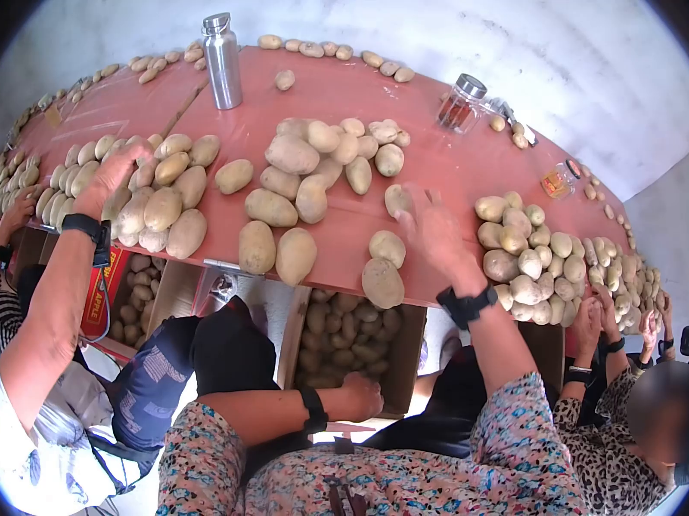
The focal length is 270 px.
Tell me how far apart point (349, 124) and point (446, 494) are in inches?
23.56

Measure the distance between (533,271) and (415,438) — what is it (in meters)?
0.381

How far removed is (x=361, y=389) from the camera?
37.6cm

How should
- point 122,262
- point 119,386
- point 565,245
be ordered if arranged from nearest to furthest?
point 119,386
point 565,245
point 122,262

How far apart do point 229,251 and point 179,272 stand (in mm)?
228

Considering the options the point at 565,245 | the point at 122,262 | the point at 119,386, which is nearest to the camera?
the point at 119,386

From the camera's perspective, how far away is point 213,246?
42.2cm

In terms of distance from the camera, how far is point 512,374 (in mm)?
276

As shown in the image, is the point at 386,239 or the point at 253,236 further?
the point at 386,239

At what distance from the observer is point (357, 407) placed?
13.48 inches

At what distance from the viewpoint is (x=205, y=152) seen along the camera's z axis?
0.421m

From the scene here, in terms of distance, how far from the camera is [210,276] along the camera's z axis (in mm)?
763

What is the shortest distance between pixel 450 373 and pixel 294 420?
345mm

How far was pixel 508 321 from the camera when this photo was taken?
30.1 cm

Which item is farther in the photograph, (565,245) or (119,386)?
(565,245)

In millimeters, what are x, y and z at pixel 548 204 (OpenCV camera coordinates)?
(630, -178, 631)

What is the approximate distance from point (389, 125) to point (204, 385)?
1.863 feet

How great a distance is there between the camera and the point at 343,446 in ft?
1.153

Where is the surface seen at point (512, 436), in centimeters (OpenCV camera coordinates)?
(18.6, 19.2, 19.7)

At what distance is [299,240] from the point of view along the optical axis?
378 mm

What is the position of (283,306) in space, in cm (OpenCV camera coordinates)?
(-18.9, 14.9, 79.4)

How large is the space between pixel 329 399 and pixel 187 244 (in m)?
0.310
